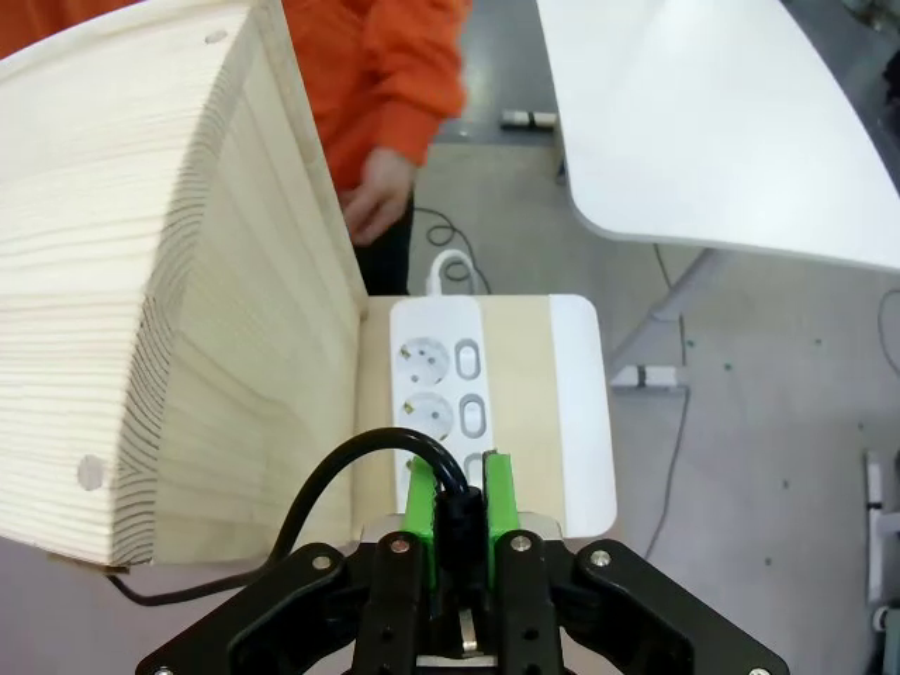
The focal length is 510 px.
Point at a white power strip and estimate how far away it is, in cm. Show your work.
Position in the image: (439, 366)
Endpoints: (393, 396), (487, 388)
Apparent size = √((487 − 393)² + (396 − 388)²) = 94 px
Real size ≈ 6.8 cm
Distance from the camera = focal length × real size / apparent size = 510 × 6.8 / 94 = 36.9 cm
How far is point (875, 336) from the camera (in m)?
1.447
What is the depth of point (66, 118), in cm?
12.8
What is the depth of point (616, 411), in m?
1.357
